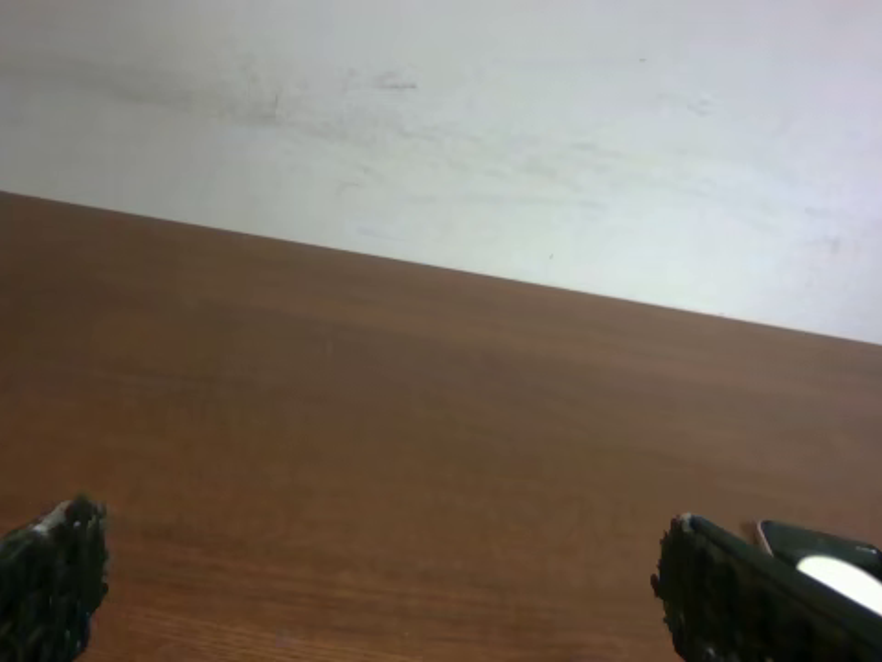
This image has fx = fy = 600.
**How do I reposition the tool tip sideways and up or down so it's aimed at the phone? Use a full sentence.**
Centering the claw on the phone means moving it 0.26 m to the right and 0.19 m down.

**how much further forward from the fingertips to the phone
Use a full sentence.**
The axial distance from the jaws to the phone is 0.17 m.

